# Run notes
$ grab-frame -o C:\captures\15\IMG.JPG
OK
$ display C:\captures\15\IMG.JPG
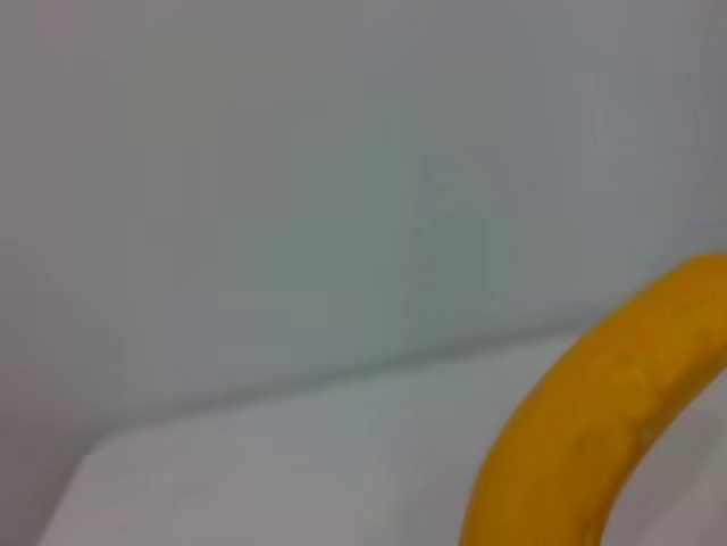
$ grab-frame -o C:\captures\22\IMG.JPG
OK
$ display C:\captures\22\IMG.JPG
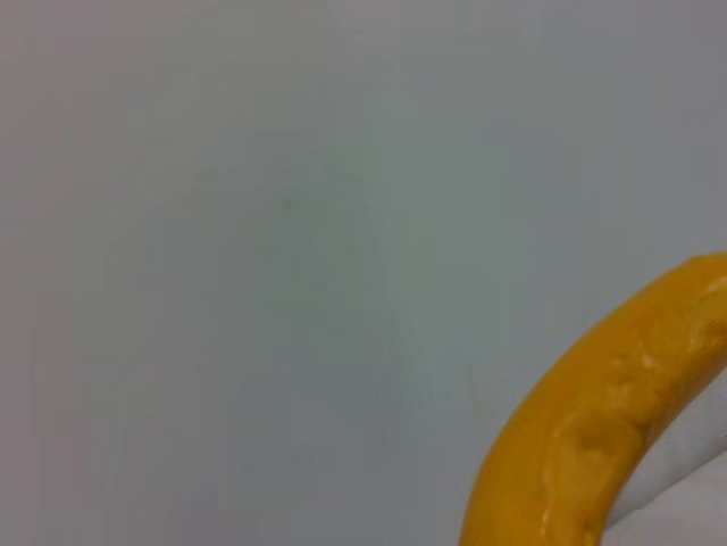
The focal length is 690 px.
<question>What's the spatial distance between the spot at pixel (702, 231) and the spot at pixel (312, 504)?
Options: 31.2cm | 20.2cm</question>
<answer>31.2cm</answer>
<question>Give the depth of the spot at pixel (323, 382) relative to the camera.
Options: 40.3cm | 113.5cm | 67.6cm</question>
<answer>40.3cm</answer>
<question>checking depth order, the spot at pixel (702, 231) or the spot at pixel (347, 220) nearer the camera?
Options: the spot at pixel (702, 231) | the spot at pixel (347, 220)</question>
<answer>the spot at pixel (347, 220)</answer>
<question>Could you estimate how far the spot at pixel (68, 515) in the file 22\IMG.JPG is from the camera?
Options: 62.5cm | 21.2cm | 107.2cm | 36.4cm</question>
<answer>36.4cm</answer>
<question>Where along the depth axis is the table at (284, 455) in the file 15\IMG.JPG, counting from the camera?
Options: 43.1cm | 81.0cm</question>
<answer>43.1cm</answer>
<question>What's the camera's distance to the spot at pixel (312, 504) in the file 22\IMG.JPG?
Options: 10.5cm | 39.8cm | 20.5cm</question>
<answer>39.8cm</answer>
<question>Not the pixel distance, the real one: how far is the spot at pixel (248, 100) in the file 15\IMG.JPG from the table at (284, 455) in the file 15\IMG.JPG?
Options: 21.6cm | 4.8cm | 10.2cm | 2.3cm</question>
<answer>21.6cm</answer>
